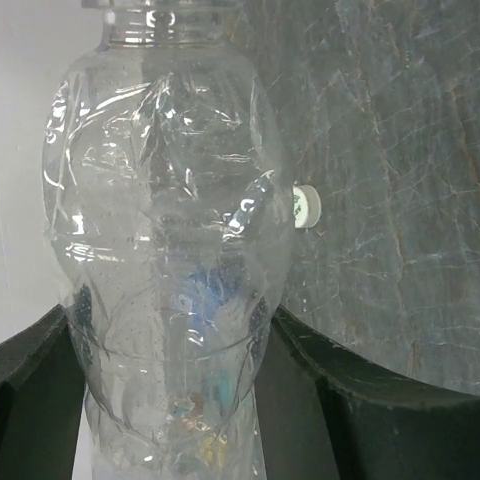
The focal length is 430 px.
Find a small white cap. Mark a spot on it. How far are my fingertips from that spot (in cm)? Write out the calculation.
Where the fingertips would meet: pixel (172, 295), depth ≈ 14.9 cm
Small white cap: pixel (307, 200), depth ≈ 29.9 cm
Ahead = object depth - fingertip depth = 29.9 - 14.9 = 15.0 cm
Right of the fingertips ≈ 9.2 cm
Down from the fingertips ≈ -4.7 cm
Straight-line distance = √(ahead² + right² + down²) = √(15.0² + 9.2² + (-4.7)²) = 18.2 cm
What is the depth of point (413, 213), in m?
0.23
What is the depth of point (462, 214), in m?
0.20
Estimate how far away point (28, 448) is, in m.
0.08
